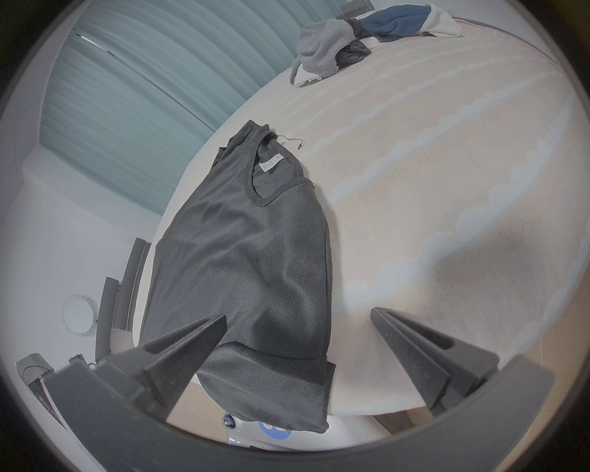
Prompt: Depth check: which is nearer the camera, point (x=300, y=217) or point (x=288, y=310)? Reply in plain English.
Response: Depth-wise, of point (x=300, y=217) and point (x=288, y=310), the nearer is point (x=288, y=310).

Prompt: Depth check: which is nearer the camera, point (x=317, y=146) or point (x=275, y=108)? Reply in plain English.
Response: Depth-wise, of point (x=317, y=146) and point (x=275, y=108), the nearer is point (x=317, y=146).

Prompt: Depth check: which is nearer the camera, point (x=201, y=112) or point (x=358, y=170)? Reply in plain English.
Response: Depth-wise, of point (x=201, y=112) and point (x=358, y=170), the nearer is point (x=358, y=170).

